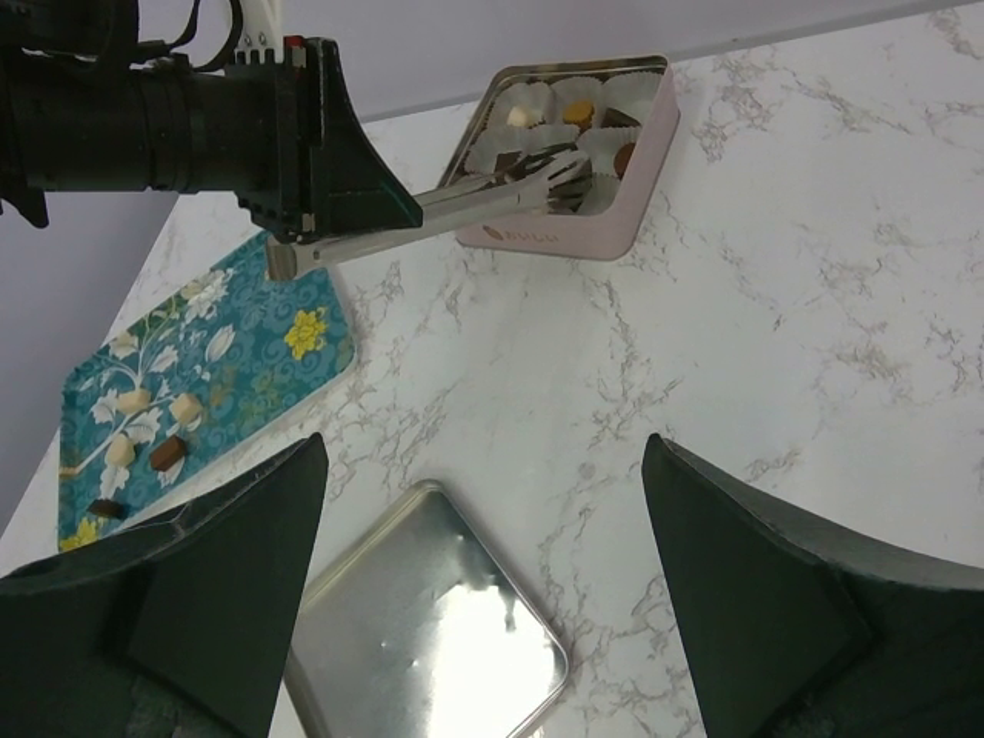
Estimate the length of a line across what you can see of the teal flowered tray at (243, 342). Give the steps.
Real span ≈ 37.4 cm
Opposite edges: (60, 468), (329, 283)
Apparent span = √((329 - 60)² + (468 - 283)²) = 326 px
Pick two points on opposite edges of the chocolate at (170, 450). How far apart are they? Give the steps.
Real span ≈ 4.0 cm
Opposite edges: (151, 467), (182, 441)
Apparent span = √((182 - 151)² + (467 - 441)²) = 40 px
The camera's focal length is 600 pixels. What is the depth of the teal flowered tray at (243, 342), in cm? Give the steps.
Depth = focal length · real span / apparent span = 600 · 37.4 / 326 = 68.8 cm
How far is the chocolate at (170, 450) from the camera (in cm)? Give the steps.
Depth = focal length · real span / apparent span = 600 · 4.0 / 40 = 60.0 cm
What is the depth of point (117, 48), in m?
0.247
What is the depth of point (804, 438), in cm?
38.8
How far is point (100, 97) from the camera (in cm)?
25.3
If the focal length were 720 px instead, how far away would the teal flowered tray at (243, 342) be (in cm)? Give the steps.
Depth = focal length · real span / apparent span = 720 · 37.4 / 326 = 82.6 cm
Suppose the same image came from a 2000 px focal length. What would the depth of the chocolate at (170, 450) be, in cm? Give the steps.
Depth = focal length · real span / apparent span = 2000 · 4.0 / 40 = 200.0 cm
